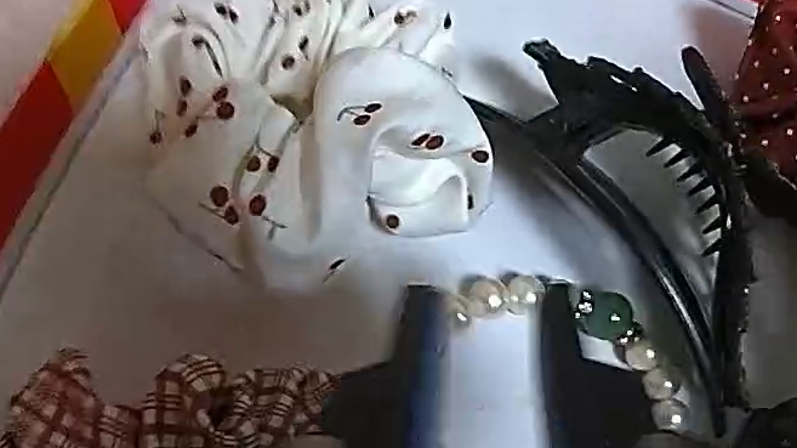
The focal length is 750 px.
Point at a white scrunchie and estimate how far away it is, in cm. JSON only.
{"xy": [303, 130], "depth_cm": 13.9}
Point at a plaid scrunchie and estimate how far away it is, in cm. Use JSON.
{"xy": [134, 421], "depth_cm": 11.2}
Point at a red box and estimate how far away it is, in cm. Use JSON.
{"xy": [4, 194], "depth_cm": 13.9}
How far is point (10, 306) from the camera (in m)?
0.14
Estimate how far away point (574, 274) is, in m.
0.18
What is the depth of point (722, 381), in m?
0.16
